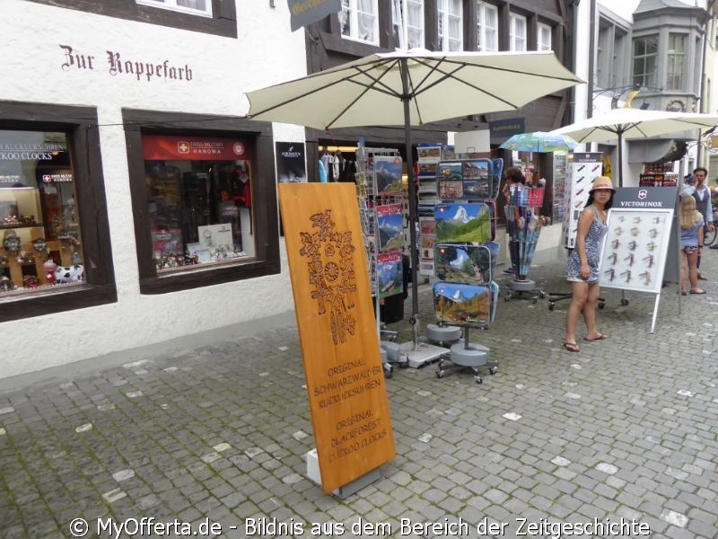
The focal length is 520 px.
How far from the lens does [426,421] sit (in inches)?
161

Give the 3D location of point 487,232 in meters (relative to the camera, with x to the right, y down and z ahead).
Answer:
(1.21, -0.35, 4.85)

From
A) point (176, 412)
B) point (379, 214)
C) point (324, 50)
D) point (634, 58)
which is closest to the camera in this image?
point (176, 412)

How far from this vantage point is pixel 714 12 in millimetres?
21750

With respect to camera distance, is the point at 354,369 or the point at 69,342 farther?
the point at 69,342

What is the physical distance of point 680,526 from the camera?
9.14 feet

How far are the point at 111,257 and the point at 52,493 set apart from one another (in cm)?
294

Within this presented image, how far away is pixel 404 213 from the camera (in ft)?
20.3

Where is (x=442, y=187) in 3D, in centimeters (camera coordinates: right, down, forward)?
(85, -84, 527)

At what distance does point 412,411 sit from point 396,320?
2.64 metres

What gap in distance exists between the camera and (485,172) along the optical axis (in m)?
4.96

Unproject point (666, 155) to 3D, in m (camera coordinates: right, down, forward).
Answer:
(10.49, -3.87, 17.62)

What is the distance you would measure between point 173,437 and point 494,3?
34.4ft

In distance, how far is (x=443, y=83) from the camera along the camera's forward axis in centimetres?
539

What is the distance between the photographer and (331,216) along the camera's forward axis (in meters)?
3.04

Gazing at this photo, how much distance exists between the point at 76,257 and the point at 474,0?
8.47 meters

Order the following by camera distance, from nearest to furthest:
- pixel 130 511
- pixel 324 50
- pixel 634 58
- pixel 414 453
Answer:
pixel 130 511 → pixel 414 453 → pixel 324 50 → pixel 634 58

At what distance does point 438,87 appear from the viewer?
5.51 metres

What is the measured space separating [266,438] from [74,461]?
132 cm

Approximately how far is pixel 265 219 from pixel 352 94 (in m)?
2.28

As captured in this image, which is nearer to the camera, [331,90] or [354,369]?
[354,369]

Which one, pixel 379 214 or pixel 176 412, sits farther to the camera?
pixel 379 214

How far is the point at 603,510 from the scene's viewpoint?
294 centimetres
